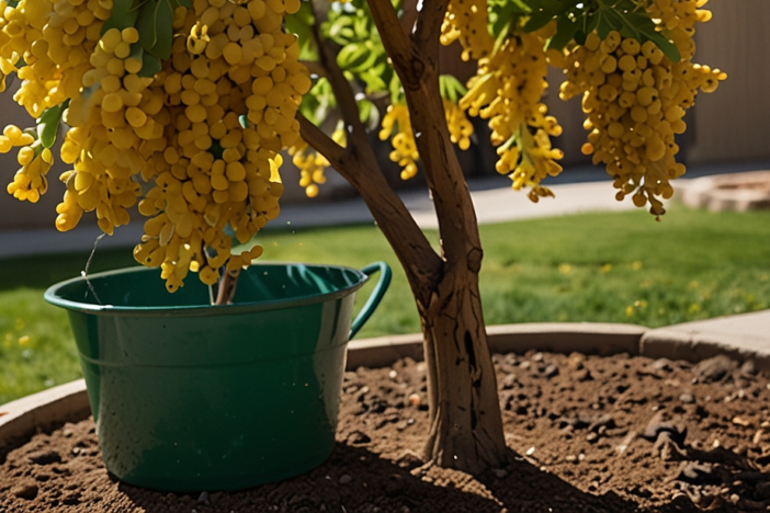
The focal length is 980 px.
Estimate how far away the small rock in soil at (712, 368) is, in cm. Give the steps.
Edge pixels: (693, 375), (737, 362)
Actual size ≈ 13.4 cm
Size in the image = √((737 - 693)² + (375 - 362)²) = 46 px
Depth = focal length × actual size / size in the image = 980 × 13.4 / 46 = 285.5 cm
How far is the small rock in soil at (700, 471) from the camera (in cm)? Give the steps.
Edge pixels: (678, 475), (722, 475)
Actual size ≈ 9.3 cm
Size in the image = 722 - 678 = 44 px
Depth = focal length × actual size / size in the image = 980 × 9.3 / 44 = 207.1 cm
